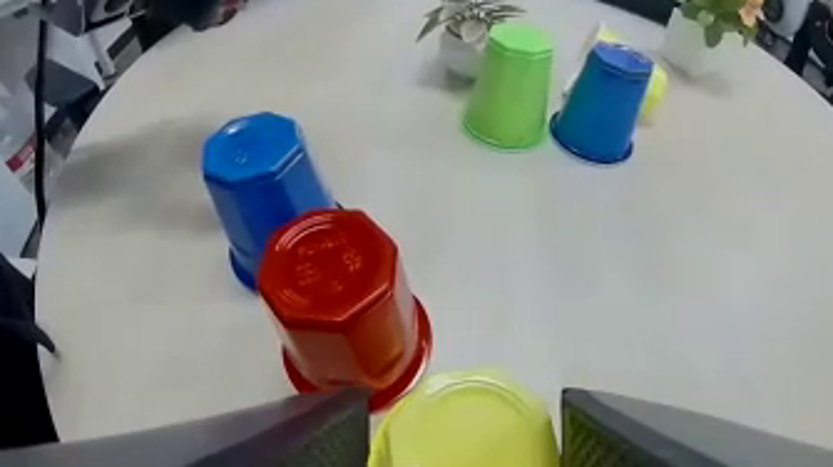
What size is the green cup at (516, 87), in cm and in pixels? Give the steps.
True size ≈ 9.2 cm
Endpoints: (497, 148), (535, 28)
Size in the image = √((535 − 497)² + (148 − 28)²) = 126 px
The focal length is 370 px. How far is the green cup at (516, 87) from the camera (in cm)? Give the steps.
Distance = focal length × true size / size in the image = 370 × 9.2 / 126 = 27.0 cm
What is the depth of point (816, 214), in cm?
28.5
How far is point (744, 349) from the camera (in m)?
0.195
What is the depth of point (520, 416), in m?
0.111
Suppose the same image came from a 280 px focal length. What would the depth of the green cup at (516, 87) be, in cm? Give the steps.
Distance = focal length × true size / size in the image = 280 × 9.2 / 126 = 20.4 cm
